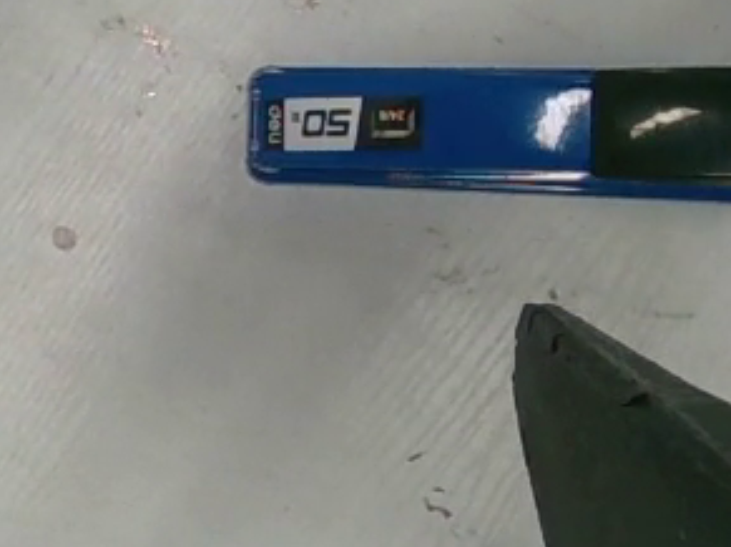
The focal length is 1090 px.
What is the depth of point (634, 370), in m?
0.113
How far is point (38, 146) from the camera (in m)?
0.308
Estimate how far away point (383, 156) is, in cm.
26.6
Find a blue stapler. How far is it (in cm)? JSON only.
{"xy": [619, 134], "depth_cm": 25.1}
